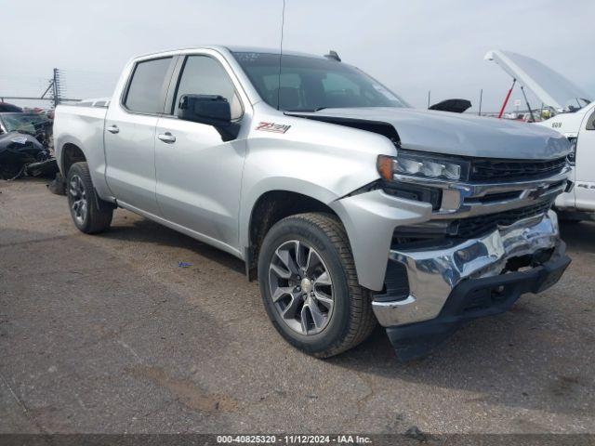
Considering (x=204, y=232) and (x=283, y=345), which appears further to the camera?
(x=204, y=232)

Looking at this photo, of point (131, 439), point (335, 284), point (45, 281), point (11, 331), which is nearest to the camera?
point (131, 439)

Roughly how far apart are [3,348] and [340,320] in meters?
2.04

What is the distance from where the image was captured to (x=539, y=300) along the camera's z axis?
13.4ft

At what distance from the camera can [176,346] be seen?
3234 millimetres

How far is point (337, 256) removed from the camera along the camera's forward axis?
276 centimetres

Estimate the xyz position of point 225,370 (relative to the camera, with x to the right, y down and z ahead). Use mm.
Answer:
(-410, 838, 2973)

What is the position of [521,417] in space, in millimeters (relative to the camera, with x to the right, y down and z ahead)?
(1100, 958, 2570)

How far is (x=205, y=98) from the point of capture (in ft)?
10.5

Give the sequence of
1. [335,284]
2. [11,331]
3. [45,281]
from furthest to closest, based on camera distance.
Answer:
1. [45,281]
2. [11,331]
3. [335,284]

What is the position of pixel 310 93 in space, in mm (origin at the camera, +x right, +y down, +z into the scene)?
(92, -954, 3846)

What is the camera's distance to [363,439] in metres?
2.39

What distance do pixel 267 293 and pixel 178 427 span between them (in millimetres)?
1057

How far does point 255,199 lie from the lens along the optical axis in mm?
3279

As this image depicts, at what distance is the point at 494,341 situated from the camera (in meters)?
3.38

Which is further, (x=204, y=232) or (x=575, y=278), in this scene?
(x=575, y=278)

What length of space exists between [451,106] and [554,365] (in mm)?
2277

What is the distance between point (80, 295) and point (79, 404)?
1548 millimetres

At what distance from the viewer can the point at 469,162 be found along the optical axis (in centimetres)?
259

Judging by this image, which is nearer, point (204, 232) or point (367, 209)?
point (367, 209)

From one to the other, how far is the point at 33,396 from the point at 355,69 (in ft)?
11.5

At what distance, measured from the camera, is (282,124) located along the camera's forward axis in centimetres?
314

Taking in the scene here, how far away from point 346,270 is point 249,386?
82cm
